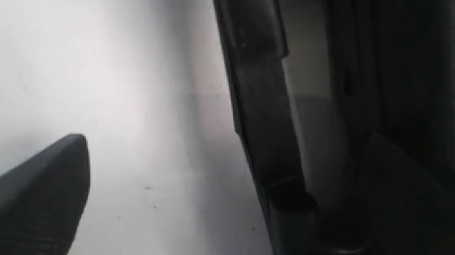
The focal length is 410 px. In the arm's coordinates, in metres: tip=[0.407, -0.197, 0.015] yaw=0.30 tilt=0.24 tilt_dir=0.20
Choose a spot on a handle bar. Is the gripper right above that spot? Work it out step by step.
Handle bar: at (254, 88)
Going straight down, the gripper lands at: (209, 120)
Offset right in the image ≈ 0.005 m
Offset up in the image ≈ 0.028 m
Image right, in the arm's axes = (cos(yaw), sin(yaw)) = (cos(0.30), sin(0.30)) = (0.955, 0.296)
Image up, in the arm's axes = (-sin(yaw), cos(yaw)) = (-0.296, 0.955)
Move = offset right × image right + offset up × image up = 0.005 × (0.955, 0.296) + 0.028 × (-0.296, 0.955) = (-0.004, 0.028) m
Target = tip + move = (0.407, -0.197) + (-0.004, 0.028) = (0.403, -0.169) m
Length of the move = √((-0.004)² + 0.028²) = 0.028 m
Lined up (within 0.02 m)? 0.028 ≥ 0.02, so no
